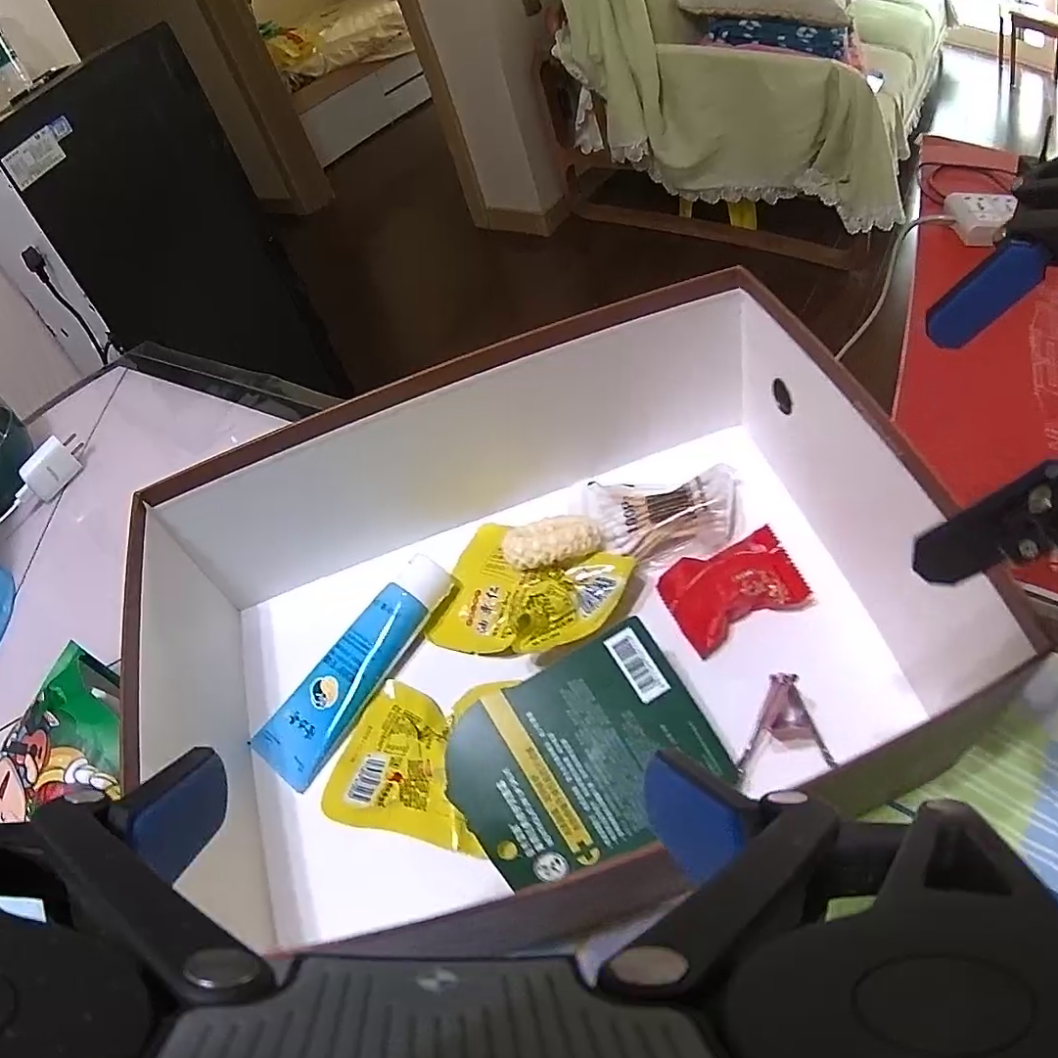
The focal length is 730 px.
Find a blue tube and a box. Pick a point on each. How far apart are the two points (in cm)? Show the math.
Blue tube: pixel (299, 737), depth: about 37.7 cm
Box: pixel (255, 552), depth: about 41.4 cm
Difference across the image: about 10.4 cm
Depth difference = 41.4 - 37.7 = 3.7 cm
Distance = sqrt(difference across the image^2 + depth difference^2) = sqrt(10.4^2 + 3.7^2) = 11.0 cm
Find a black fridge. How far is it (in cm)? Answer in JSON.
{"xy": [109, 194], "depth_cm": 74.6}
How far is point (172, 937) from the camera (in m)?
0.063
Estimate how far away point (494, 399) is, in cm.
36.6
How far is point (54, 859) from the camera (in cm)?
7.6
